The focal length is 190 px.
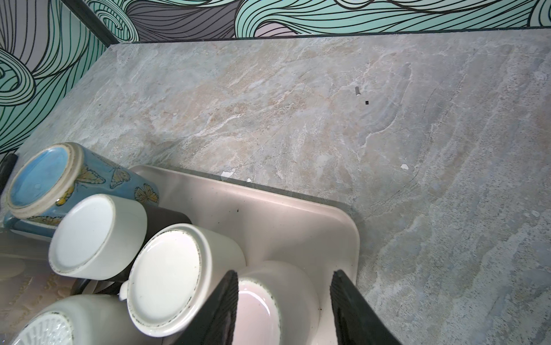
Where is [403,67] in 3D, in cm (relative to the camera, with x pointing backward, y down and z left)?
(-31.4, -15.4, -19.5)

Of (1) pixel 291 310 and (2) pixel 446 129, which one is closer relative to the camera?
(1) pixel 291 310

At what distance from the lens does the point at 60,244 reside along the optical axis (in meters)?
0.177

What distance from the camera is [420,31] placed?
359 mm

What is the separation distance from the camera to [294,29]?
43.3 cm

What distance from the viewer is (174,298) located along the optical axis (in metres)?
0.156

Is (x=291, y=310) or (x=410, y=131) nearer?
(x=291, y=310)

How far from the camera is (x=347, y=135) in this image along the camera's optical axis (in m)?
0.283

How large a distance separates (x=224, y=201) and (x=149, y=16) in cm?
55.6

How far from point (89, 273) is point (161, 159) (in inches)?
8.11

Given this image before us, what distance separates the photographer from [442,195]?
22.3cm

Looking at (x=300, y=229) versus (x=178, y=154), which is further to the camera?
(x=178, y=154)

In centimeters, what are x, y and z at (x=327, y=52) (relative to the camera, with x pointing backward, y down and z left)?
(-36.9, -20.7, -8.3)

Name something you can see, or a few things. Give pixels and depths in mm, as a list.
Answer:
- pink mug (259, 310): 119 mm
- tray (298, 215): 244 mm

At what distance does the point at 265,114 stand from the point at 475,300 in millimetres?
328

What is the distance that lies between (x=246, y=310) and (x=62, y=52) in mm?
806

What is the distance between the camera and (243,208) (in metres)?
0.264

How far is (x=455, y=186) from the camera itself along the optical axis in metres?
0.224
